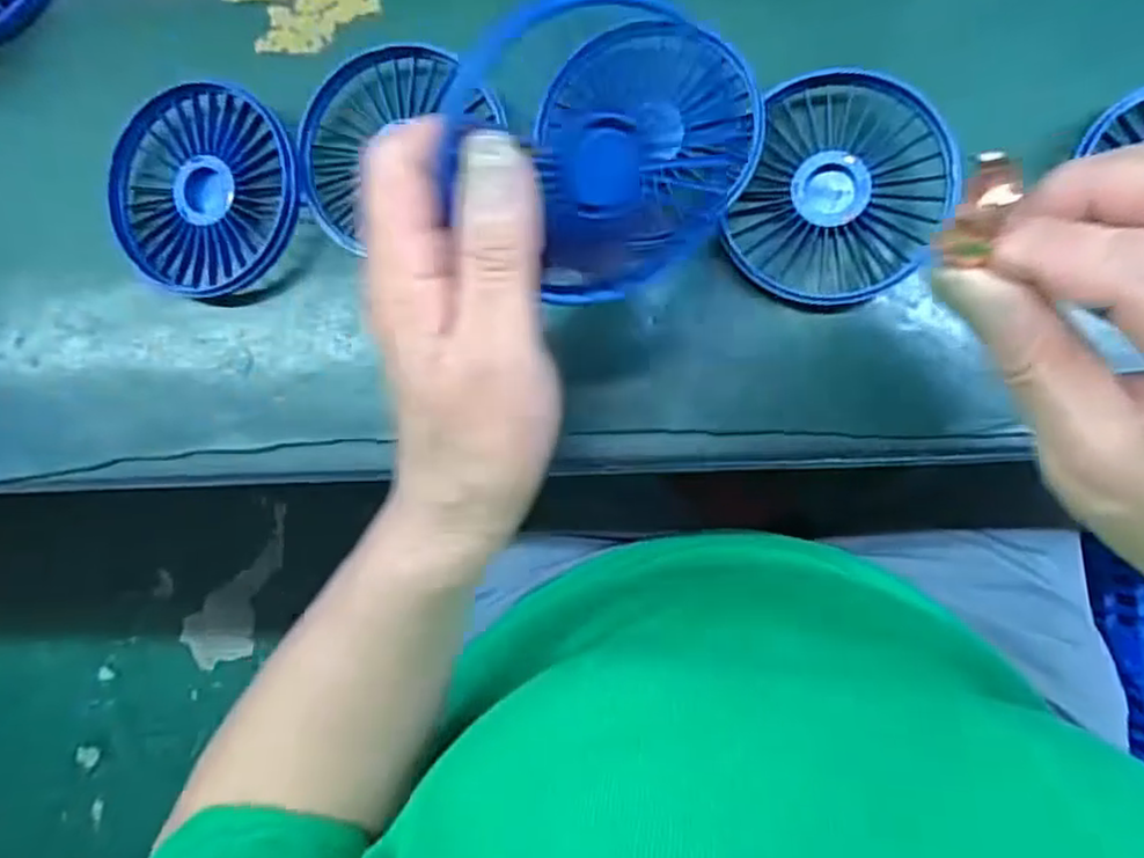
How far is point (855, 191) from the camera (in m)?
0.303
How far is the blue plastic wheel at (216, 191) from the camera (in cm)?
34.4
